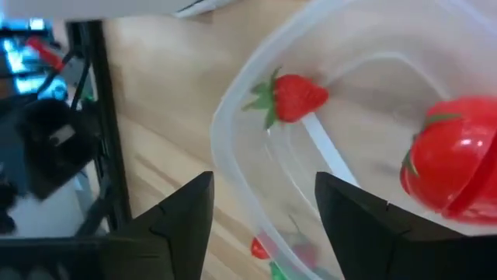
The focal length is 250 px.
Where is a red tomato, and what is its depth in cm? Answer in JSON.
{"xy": [455, 168], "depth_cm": 9.7}
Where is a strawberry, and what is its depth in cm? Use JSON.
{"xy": [291, 98], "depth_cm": 16.1}
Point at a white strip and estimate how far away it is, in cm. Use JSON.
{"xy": [326, 152], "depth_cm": 18.5}
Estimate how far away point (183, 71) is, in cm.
25.9
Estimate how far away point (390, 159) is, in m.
0.16
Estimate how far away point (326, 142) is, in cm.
18.3
